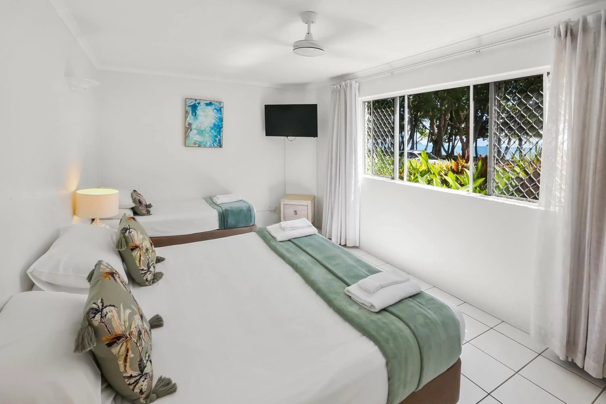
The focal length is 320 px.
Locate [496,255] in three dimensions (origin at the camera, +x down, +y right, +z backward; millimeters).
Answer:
(474, 1713, -2865)

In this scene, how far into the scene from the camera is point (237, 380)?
1.28 metres

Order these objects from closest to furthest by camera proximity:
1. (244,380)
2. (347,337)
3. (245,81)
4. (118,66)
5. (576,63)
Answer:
(244,380) → (347,337) → (576,63) → (118,66) → (245,81)

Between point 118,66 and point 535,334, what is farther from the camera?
point 118,66

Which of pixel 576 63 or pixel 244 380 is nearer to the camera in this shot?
pixel 244 380

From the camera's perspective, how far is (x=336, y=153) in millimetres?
4723

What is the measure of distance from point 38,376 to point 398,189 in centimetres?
359

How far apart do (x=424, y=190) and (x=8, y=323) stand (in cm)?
343

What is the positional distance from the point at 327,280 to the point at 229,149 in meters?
3.51

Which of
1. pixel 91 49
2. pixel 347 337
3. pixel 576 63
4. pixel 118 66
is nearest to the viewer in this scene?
pixel 347 337

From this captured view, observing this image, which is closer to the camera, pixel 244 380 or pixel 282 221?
pixel 244 380

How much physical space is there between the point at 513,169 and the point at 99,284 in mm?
3138

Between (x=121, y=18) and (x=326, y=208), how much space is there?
3.40 m

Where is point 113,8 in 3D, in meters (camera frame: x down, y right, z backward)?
(-1.42, -1.39, -2.37)

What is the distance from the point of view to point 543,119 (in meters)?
2.52

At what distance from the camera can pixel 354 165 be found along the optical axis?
14.7 feet

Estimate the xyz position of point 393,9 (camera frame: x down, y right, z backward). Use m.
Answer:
(-1.38, 0.65, -2.31)

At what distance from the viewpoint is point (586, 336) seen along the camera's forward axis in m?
2.14

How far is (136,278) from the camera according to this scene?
205cm

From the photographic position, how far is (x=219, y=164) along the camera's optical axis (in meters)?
5.00

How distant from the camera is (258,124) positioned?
5227 mm

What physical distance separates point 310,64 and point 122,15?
206 cm

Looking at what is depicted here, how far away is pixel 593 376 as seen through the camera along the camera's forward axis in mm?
2072
